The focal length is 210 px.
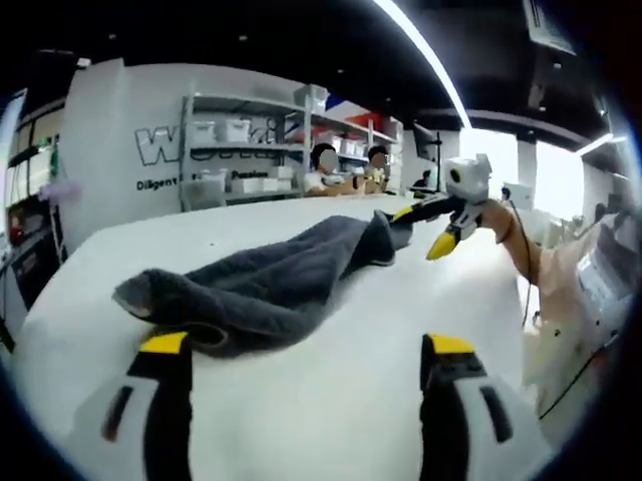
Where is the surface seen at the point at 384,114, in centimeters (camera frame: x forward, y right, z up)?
(462.0, 183.4, 333.4)

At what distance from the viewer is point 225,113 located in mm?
2180

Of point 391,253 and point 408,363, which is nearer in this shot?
point 408,363

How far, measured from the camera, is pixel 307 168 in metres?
2.58

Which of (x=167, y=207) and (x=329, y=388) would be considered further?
(x=167, y=207)

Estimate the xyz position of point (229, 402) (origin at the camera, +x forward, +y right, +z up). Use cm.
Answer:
(11.9, -6.8, -12.7)

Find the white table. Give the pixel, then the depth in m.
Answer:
(341, 321), 0.232 m

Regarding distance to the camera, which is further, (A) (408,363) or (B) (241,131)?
(B) (241,131)

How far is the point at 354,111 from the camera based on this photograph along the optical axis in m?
4.02

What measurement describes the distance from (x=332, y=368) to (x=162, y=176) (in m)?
2.65

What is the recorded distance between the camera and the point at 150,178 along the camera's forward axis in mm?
1806

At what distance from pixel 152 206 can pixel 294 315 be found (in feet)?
8.44

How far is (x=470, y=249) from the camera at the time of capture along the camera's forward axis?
47.1cm

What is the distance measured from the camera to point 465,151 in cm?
439.3

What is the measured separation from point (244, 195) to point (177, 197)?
902 millimetres

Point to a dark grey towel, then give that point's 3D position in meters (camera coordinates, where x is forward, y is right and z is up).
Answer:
[271,286], at (0.239, -0.051, -0.053)

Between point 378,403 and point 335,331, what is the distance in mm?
100

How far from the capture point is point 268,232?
22.44 inches

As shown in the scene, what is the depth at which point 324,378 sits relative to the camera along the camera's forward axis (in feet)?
0.50
